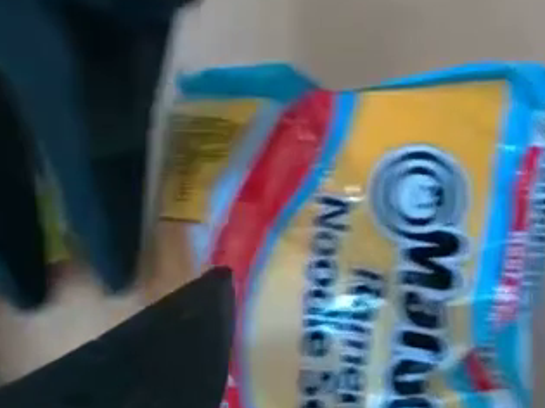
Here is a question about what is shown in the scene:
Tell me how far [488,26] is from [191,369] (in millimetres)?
142

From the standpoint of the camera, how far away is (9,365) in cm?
23.5

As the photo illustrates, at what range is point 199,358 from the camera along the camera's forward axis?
89 mm

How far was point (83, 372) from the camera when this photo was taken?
69 mm

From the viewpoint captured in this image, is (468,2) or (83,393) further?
(468,2)

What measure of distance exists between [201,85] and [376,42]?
2.58 inches

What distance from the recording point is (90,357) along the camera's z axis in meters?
0.074

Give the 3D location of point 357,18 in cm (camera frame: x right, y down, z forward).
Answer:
(3.0, -6.5, 19.6)

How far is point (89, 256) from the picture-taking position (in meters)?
0.140

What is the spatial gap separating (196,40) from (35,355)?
138 mm

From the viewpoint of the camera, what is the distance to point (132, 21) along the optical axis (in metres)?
0.136

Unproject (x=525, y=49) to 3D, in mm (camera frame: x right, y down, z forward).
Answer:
(76, -47, 163)

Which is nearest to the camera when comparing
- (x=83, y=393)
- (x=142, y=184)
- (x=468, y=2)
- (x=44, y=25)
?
(x=83, y=393)

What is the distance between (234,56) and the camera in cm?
21.9

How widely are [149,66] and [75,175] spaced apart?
0.106 ft

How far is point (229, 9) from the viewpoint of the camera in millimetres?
226

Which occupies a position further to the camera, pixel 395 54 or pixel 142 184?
pixel 395 54

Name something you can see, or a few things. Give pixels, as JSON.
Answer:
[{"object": "blue-edged yellow-orange packet", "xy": [390, 306]}]
